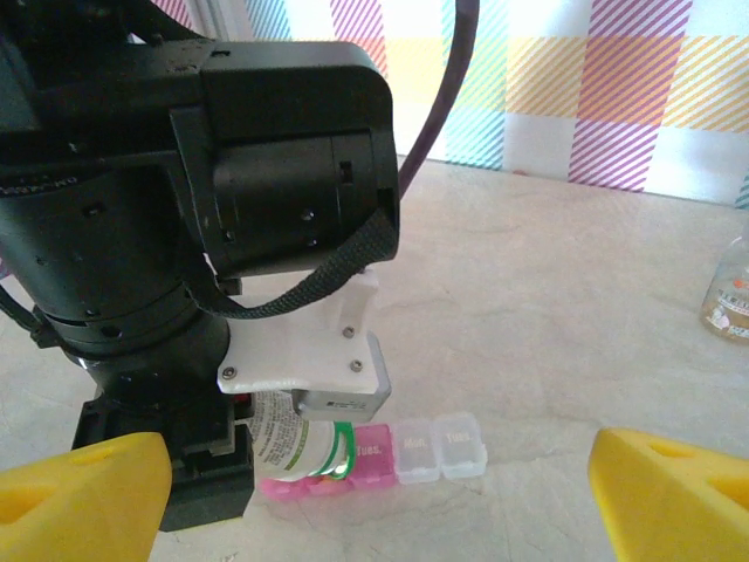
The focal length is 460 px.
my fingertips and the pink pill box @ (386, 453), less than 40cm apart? yes
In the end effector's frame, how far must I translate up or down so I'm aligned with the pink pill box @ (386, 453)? down by 16.0cm
